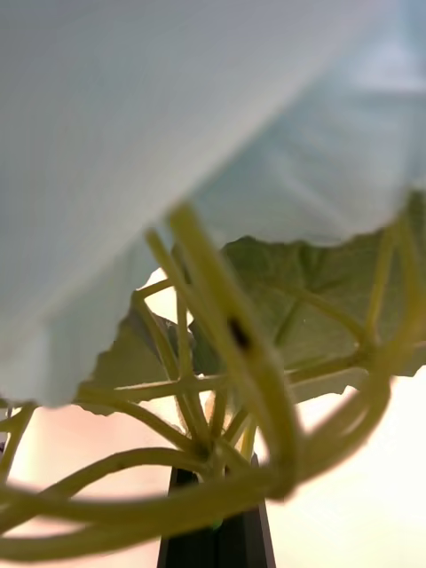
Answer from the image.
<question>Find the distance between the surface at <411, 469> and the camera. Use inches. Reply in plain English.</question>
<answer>11.4 inches or so.</answer>
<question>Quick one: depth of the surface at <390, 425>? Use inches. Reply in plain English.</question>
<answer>About 12.4 inches.</answer>
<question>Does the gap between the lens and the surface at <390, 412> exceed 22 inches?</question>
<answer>no</answer>
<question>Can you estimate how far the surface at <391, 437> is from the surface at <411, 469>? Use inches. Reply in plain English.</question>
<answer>It comes to 1.1 inches.</answer>
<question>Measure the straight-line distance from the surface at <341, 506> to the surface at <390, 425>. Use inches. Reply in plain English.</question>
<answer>About 3.3 inches apart.</answer>
